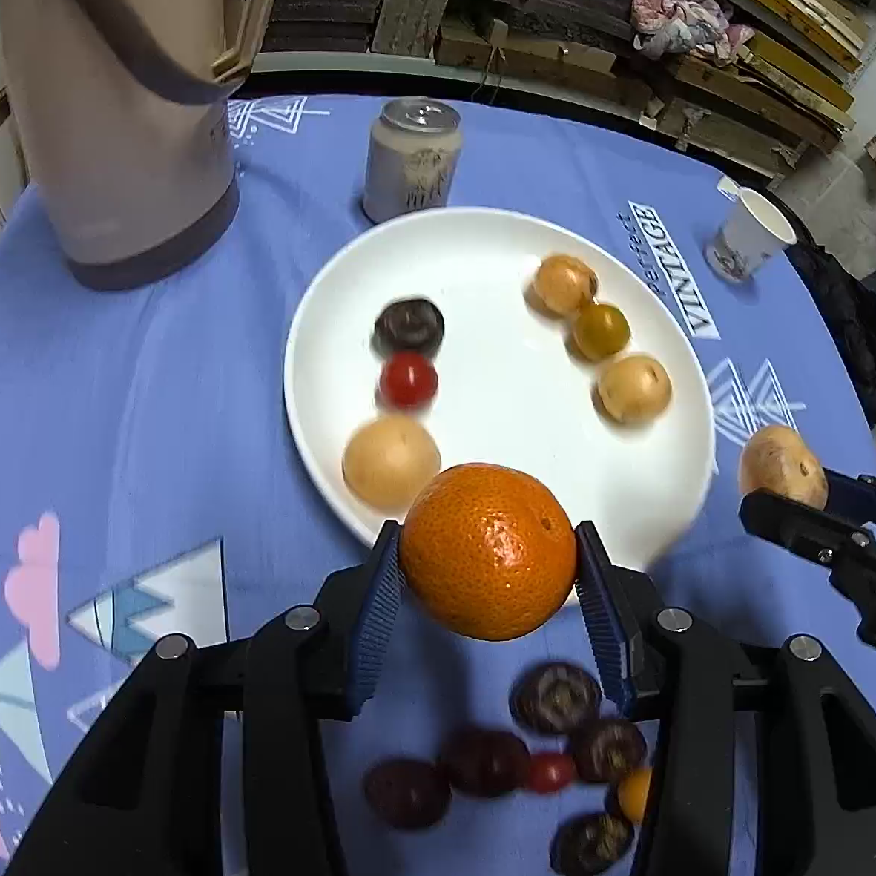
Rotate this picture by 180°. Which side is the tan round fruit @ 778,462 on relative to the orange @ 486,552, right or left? left
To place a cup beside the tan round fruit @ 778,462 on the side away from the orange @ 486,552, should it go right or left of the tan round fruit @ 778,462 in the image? right
